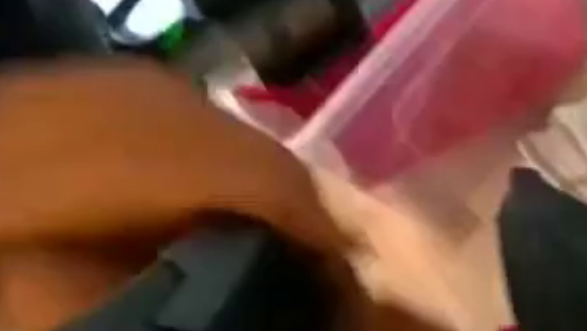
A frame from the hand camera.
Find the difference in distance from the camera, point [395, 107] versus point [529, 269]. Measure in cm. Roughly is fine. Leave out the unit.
28
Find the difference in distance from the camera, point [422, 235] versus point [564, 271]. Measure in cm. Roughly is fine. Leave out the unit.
38
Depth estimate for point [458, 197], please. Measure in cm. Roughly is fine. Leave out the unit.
46
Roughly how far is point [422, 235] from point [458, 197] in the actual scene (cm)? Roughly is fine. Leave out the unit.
4
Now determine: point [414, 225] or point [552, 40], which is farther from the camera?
point [414, 225]
